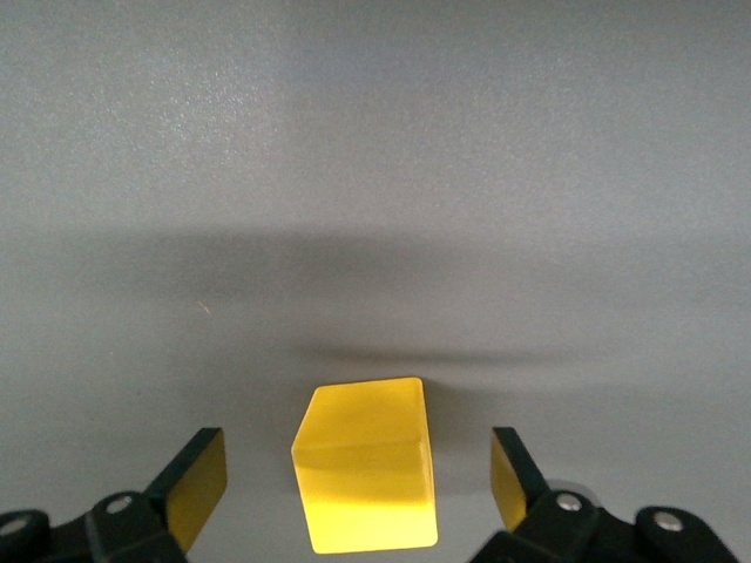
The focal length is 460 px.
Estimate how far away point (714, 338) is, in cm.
19.9
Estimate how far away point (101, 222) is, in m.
0.199
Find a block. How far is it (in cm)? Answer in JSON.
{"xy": [360, 448], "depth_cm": 16.2}
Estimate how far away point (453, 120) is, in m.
0.182
